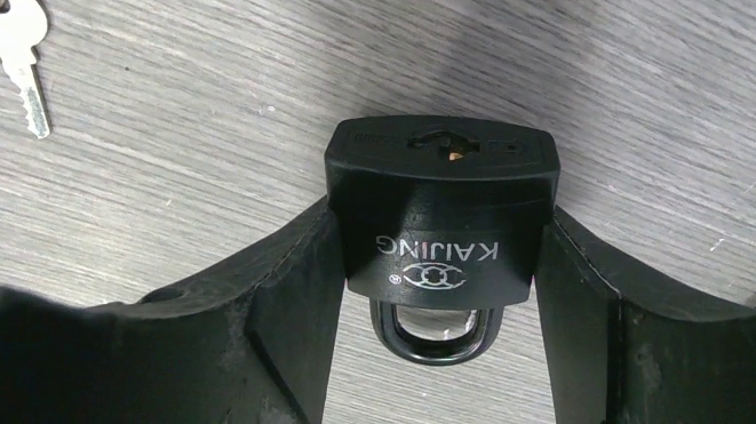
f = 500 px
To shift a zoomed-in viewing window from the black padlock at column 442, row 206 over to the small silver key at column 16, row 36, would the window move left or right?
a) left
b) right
a) left
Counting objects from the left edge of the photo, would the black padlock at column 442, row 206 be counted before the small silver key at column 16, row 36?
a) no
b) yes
a) no
